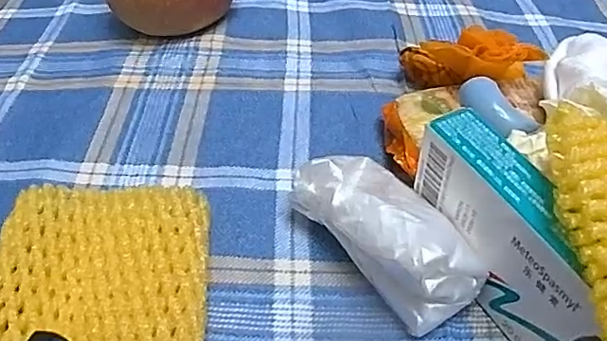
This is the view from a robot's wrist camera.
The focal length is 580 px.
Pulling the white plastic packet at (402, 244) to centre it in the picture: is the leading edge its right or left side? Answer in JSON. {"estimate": "left"}
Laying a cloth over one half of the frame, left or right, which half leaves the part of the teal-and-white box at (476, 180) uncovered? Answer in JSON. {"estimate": "left"}
